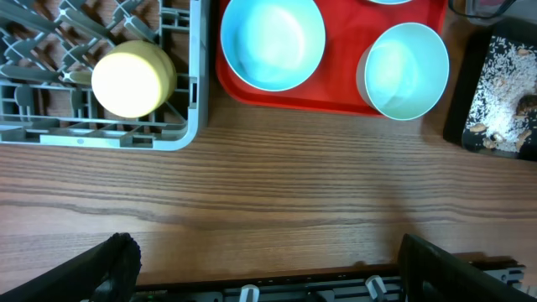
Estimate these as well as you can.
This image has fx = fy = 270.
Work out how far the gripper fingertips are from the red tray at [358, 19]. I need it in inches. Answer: 14.2 inches
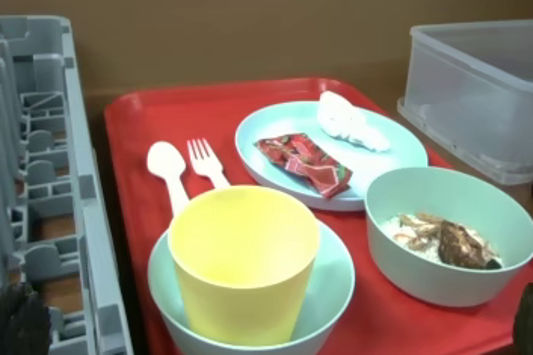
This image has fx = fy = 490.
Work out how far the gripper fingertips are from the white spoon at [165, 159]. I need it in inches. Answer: 14.3 inches
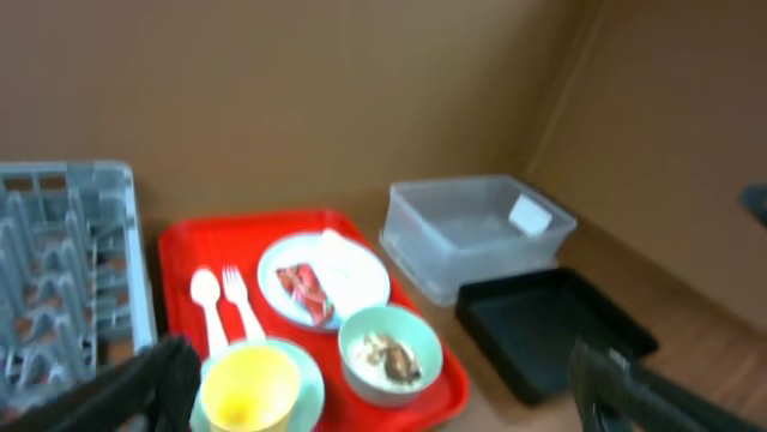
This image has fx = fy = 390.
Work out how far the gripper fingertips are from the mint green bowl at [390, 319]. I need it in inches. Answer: 15.9 inches
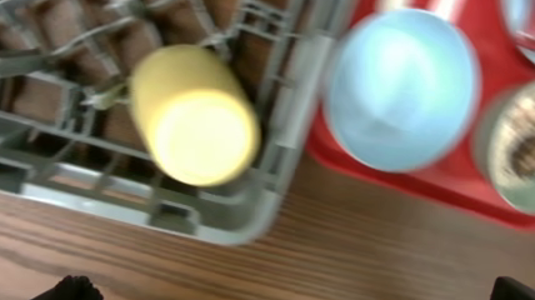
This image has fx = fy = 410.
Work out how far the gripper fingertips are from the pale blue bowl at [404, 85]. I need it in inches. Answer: 11.0 inches
